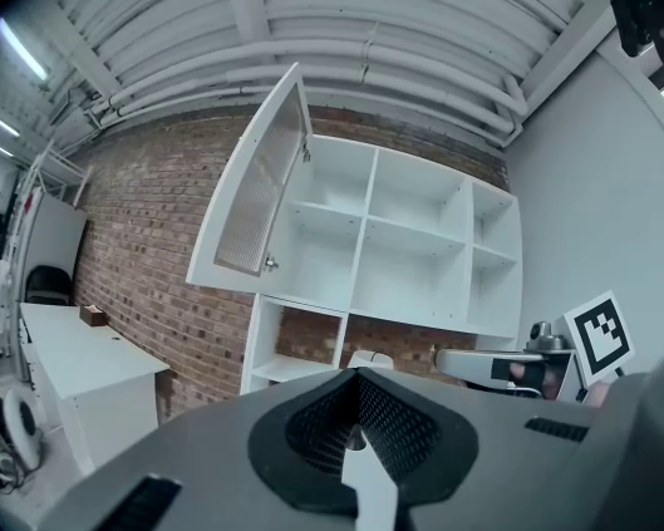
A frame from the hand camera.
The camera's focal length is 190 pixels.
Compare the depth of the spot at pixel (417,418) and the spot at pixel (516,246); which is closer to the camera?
The spot at pixel (417,418)

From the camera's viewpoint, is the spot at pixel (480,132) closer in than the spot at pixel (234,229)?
No

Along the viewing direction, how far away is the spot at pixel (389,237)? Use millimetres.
~734 millimeters

